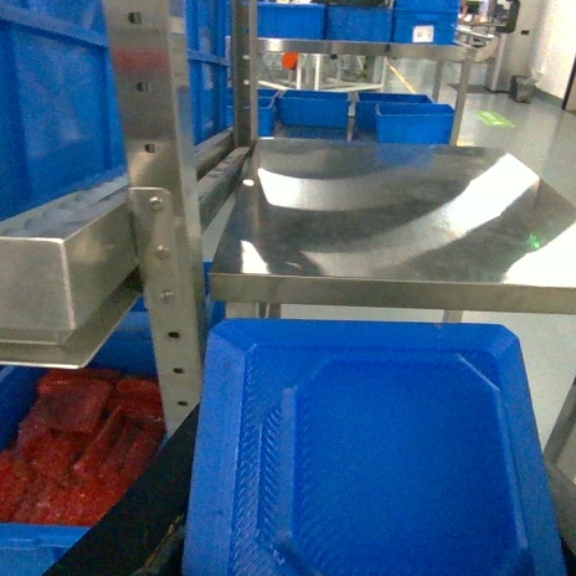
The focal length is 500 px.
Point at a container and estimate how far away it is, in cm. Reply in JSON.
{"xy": [365, 446], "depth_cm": 6.5}
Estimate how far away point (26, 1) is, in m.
0.443
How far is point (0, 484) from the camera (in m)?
0.719
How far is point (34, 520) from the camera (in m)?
0.697
